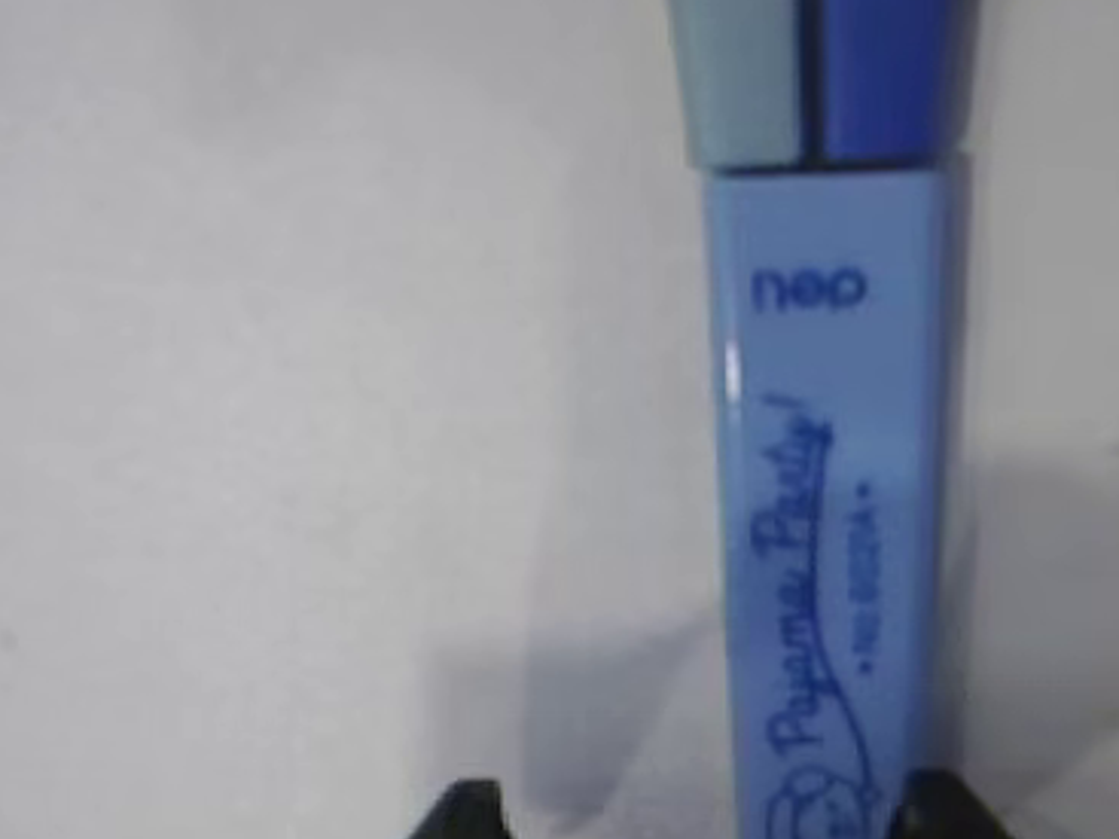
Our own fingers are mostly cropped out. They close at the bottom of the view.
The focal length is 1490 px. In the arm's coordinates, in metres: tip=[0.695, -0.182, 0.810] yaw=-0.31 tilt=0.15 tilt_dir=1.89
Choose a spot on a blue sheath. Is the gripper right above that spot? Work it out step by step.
Blue sheath: pixel (833, 596)
Spot straight below the gripper: (700, 767)
Gap right in the image ≈ 0.011 m
Gap up in the image ≈ 0.017 m
Image right, in the arm's axes = (cos(yaw), sin(yaw)) = (cos(-0.31), sin(-0.31)) = (0.952, -0.305)
Image up, in the arm's axes = (-sin(yaw), cos(yaw)) = (0.305, 0.952)
Move = gap right * image right + gap up * image up = 0.011 * (0.952, -0.305) + 0.017 * (0.305, 0.952) = (0.016, 0.013) m
Target = tip + move = (0.695, -0.182) + (0.016, 0.013) = (0.711, -0.169) m
Length of the move = sqrt(0.016^2 + 0.013^2) = 0.021 m
Lined up (within 0.02 m)? 0.021 >= 0.02, so no
